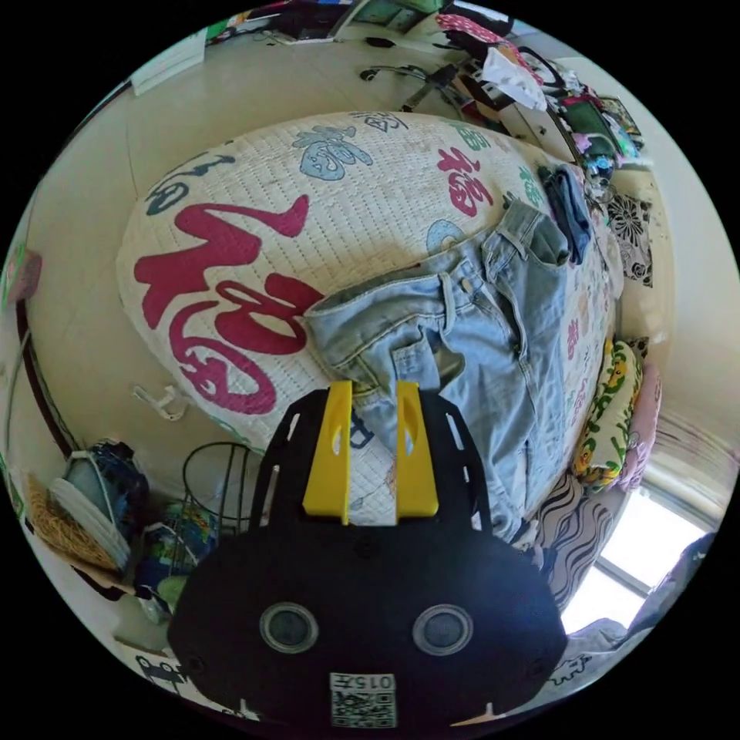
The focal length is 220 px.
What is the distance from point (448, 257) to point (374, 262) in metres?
0.10

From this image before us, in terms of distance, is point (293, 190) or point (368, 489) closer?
point (293, 190)

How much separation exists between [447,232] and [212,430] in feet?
2.55

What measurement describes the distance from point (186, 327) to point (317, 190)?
0.531ft

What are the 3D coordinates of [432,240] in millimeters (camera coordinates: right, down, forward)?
(70, -161, 219)

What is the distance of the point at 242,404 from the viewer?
0.18m

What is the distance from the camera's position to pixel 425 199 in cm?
19.9

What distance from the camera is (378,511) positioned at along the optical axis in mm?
275

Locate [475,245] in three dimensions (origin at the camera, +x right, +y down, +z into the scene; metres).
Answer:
(0.139, -0.179, 0.244)

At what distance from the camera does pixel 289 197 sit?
0.14 meters

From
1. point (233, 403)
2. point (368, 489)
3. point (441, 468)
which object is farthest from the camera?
point (368, 489)

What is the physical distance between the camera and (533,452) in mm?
444

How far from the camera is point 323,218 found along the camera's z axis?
15.6 centimetres

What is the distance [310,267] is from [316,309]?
0.04 meters

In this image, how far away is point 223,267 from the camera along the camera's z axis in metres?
0.13

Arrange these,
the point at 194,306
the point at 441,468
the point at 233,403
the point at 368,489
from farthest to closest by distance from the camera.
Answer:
the point at 368,489
the point at 233,403
the point at 194,306
the point at 441,468

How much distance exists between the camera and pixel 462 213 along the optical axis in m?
0.23

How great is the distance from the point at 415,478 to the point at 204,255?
0.656ft

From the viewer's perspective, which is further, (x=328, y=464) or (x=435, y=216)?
(x=435, y=216)

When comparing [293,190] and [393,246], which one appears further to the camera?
[393,246]

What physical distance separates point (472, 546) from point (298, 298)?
0.614 ft

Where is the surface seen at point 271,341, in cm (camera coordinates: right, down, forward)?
(-8.3, -2.9, 16.5)

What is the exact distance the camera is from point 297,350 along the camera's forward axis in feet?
0.58
